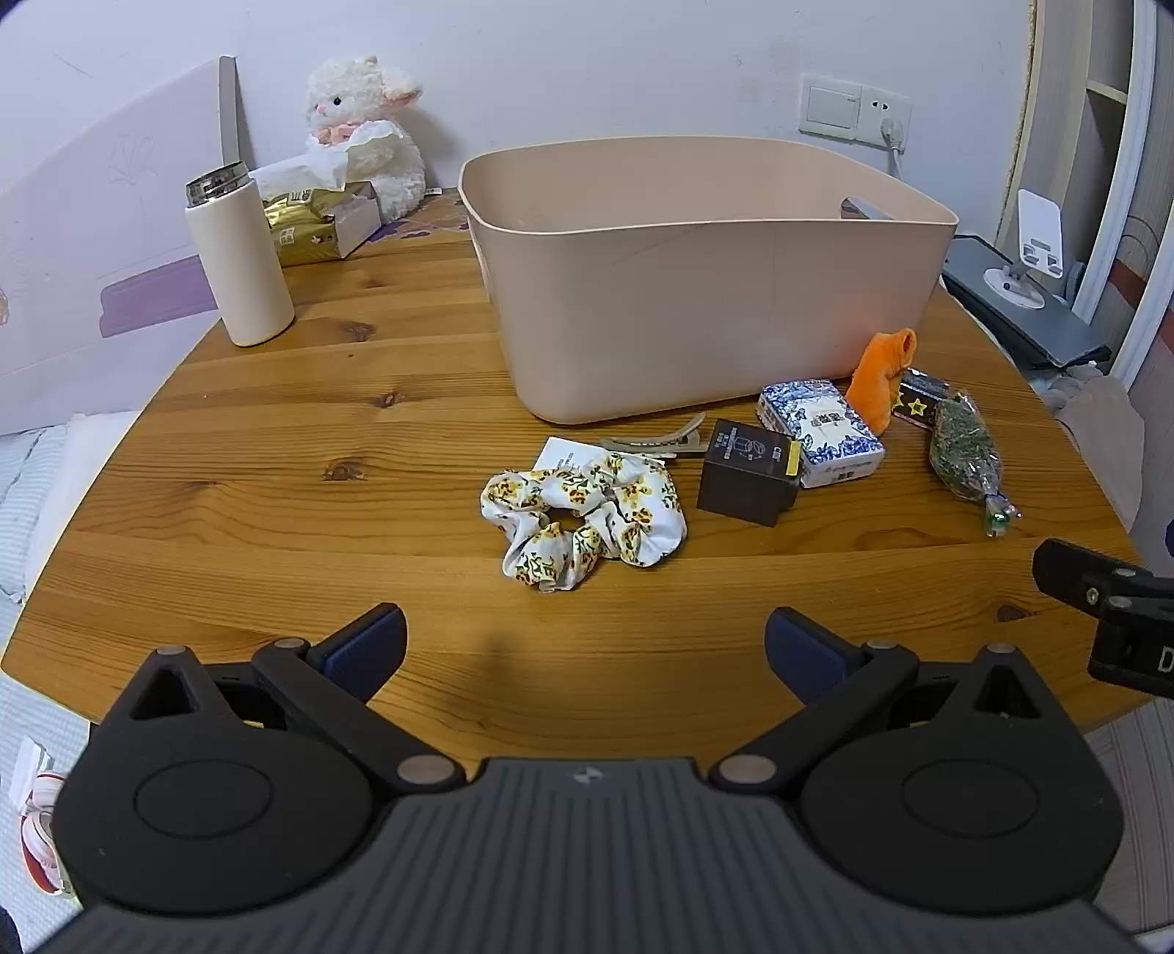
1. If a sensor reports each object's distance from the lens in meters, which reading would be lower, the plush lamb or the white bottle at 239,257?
the white bottle
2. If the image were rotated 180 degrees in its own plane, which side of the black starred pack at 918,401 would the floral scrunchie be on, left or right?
right
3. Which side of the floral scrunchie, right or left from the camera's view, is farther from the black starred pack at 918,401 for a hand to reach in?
left
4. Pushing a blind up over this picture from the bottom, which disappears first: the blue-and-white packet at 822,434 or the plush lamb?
the blue-and-white packet
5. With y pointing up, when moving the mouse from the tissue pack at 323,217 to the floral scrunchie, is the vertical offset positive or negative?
negative
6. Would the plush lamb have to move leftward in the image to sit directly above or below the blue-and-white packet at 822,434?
no
